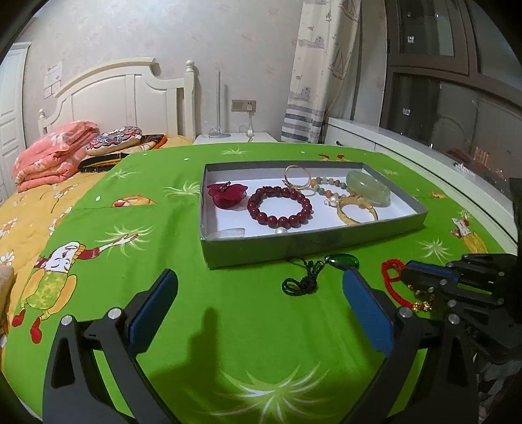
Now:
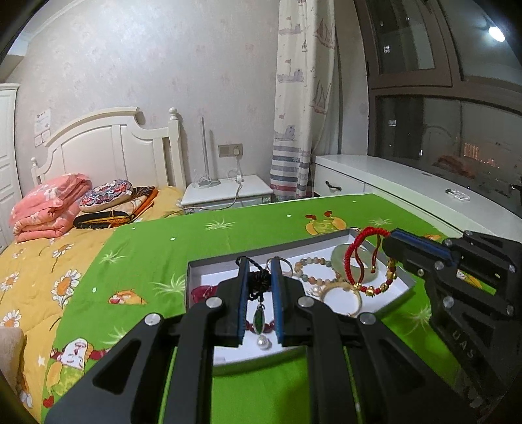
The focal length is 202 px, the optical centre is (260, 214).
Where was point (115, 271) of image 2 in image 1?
[122, 184]
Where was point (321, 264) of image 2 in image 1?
[336, 185]
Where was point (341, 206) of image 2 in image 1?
[353, 155]
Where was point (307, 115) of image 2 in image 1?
[325, 77]
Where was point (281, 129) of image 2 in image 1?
[297, 89]
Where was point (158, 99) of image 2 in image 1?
[176, 52]
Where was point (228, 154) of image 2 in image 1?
[241, 109]
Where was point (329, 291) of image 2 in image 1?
[345, 205]
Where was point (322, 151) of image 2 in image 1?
[335, 115]
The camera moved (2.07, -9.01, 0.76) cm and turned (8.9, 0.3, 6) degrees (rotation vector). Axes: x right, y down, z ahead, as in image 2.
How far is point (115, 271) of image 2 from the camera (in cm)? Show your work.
Same point in image 1: (122, 184)
Lens distortion: too large to triangulate
Depth by eye ≈ 29.5 cm
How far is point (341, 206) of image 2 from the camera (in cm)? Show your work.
Same point in image 1: (353, 155)
Lens distortion: too large to triangulate
Depth by eye ≈ 51.5 cm
